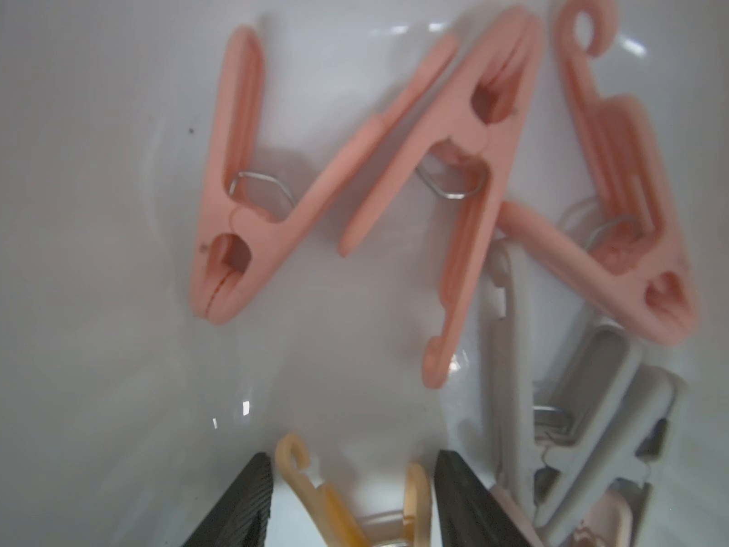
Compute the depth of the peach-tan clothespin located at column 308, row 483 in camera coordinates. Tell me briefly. The depth is 3.4 inches.
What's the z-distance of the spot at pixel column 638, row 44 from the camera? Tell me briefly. The camera is 2.9 inches from the spot at pixel column 638, row 44.
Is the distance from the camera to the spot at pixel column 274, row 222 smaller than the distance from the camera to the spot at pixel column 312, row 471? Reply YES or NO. YES
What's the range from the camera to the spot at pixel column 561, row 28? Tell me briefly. Looks like 2.8 inches.
